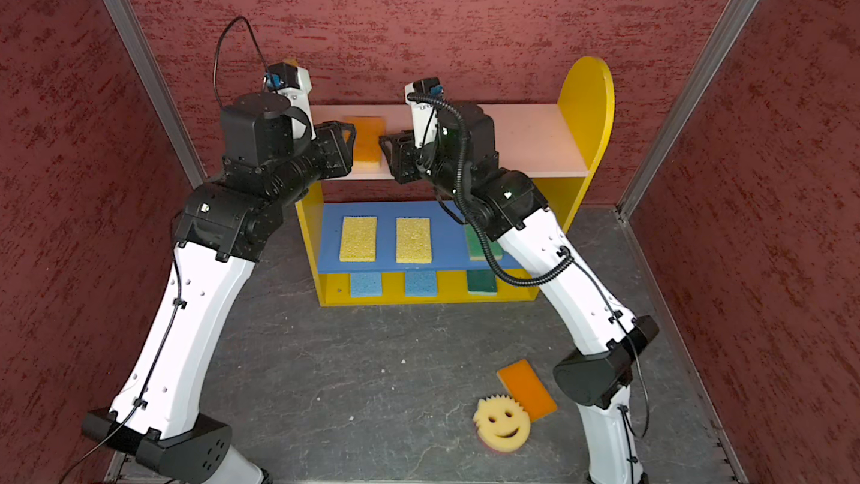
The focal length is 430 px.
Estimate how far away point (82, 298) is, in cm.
76.6
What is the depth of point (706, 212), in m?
0.958
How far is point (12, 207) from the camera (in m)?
0.629
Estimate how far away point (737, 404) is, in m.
0.863
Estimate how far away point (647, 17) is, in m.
0.873
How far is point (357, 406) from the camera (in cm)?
87.7
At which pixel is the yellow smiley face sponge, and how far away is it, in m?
(500, 423), 0.825 m
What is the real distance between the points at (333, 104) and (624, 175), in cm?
80.7
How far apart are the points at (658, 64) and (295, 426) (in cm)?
108.4
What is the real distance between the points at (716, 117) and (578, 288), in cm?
71.1
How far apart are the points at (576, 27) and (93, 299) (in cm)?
107.2
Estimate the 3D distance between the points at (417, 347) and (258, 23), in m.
0.756
